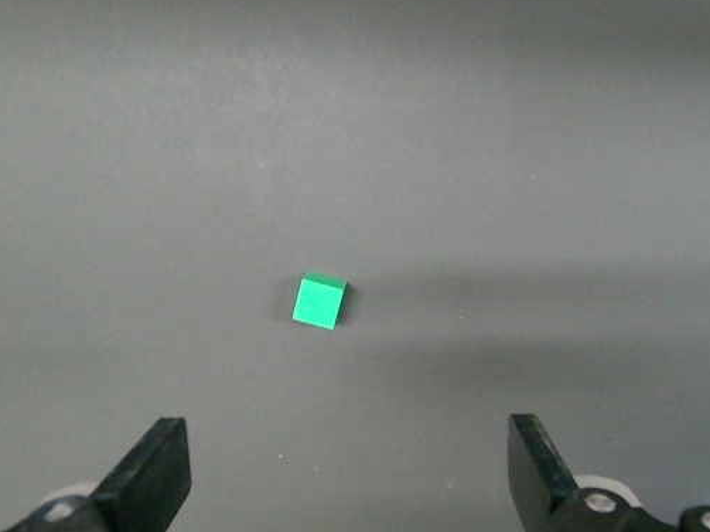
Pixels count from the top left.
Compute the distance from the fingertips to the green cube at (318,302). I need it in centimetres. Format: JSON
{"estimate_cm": 29.7}
